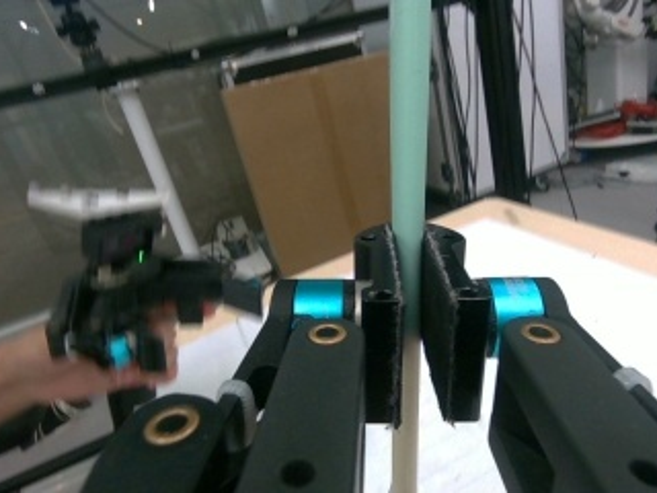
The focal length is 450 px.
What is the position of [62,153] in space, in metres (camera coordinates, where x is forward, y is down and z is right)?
(2.389, -0.483, -1.368)

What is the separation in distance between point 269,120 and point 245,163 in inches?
8.31

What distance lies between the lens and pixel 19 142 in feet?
7.63

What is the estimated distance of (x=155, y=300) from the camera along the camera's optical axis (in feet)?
1.06

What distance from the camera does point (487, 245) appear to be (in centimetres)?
57.2

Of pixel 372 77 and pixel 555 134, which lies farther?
pixel 555 134

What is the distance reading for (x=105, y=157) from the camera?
8.032 ft

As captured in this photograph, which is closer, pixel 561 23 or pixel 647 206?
pixel 647 206

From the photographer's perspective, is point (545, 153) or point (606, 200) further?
point (545, 153)

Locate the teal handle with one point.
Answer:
(411, 155)

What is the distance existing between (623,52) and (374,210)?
74.42 inches

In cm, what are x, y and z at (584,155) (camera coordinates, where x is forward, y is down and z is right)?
(266.5, -57.0, 159.4)

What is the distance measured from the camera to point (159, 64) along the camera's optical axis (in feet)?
3.59

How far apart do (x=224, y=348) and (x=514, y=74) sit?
1255 millimetres

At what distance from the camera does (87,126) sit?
2391mm

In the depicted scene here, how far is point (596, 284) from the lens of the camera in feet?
1.42

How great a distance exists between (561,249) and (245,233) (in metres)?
2.07

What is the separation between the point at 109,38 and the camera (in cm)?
216.4
